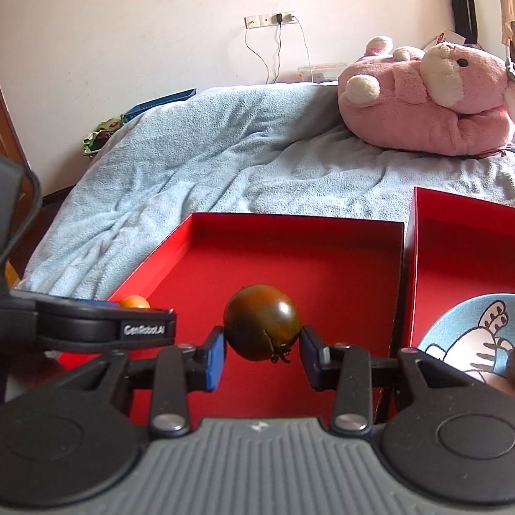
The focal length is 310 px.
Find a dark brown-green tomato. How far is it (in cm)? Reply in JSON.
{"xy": [261, 319], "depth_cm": 13.6}
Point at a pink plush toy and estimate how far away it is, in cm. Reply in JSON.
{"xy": [449, 100], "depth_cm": 41.9}
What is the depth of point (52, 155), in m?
1.999
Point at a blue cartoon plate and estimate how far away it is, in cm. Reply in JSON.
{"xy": [475, 334], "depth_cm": 19.4}
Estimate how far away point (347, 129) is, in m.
0.614
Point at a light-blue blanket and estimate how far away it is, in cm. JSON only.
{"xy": [273, 147], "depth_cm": 56.9}
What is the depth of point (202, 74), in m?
1.824
